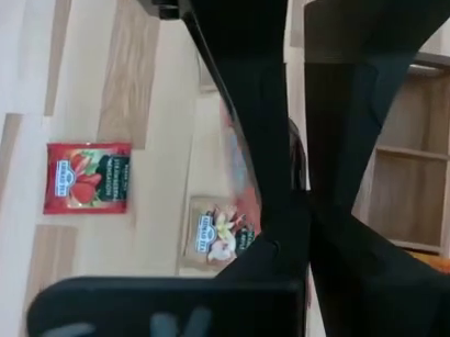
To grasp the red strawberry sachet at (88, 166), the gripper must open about 72 millimeters.
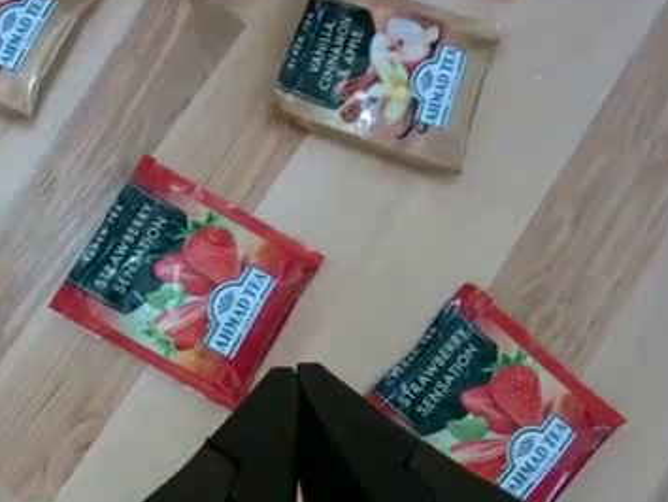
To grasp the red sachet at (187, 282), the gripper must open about 75 millimeters.
